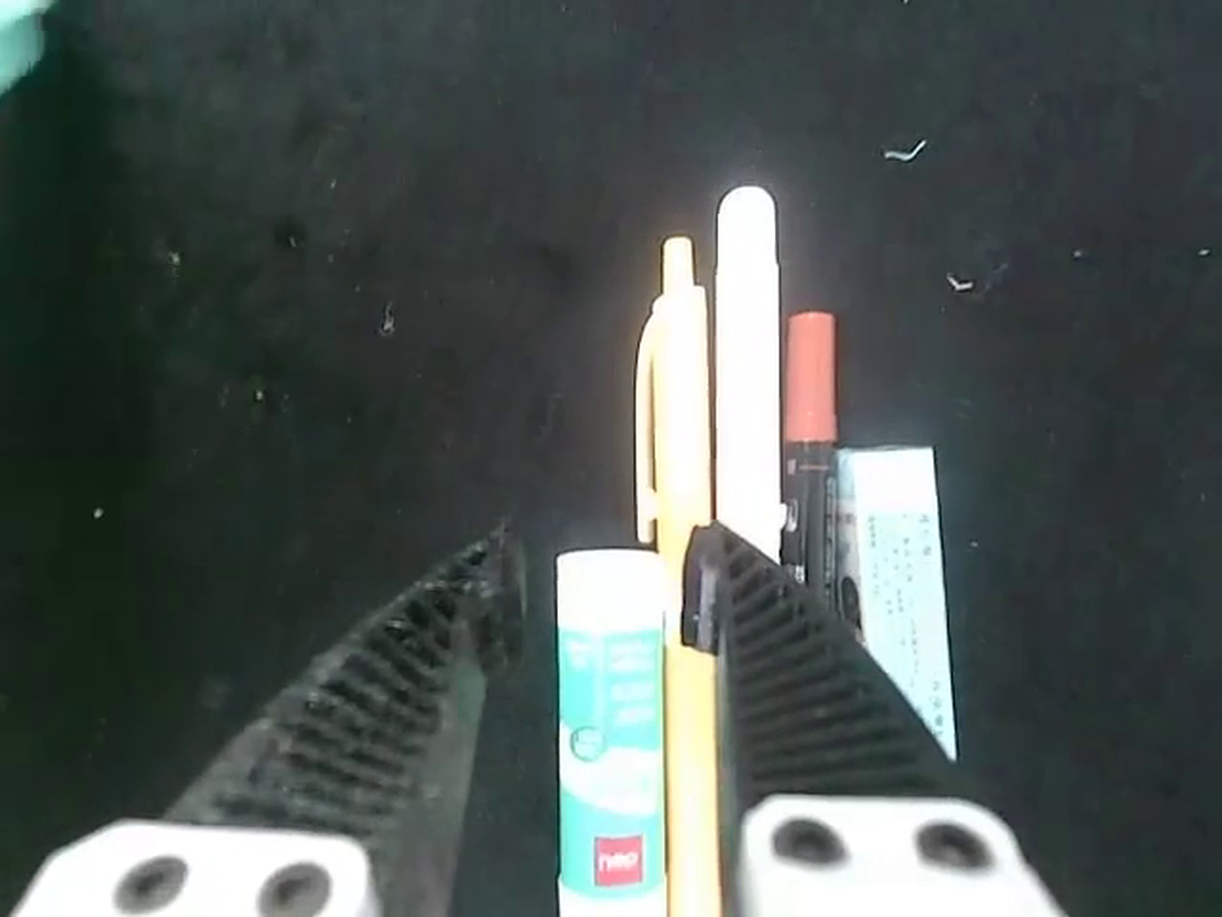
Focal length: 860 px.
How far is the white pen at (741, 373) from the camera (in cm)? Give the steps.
Actual size ≈ 1.3 cm
Edges: (715, 373), (779, 373)
Size in the image = 779 - 715 = 64 px
Distance = focal length · actual size / size in the image = 860 · 1.3 / 64 = 17.5 cm
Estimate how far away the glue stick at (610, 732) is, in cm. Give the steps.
Actual size ≈ 1.9 cm
Edges: (558, 732), (661, 732)
Size in the image = 661 - 558 = 103 px
Distance = focal length · actual size / size in the image = 860 · 1.9 / 103 = 15.9 cm
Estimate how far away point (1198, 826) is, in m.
0.185
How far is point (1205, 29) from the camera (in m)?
0.192
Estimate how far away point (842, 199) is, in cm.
18.5
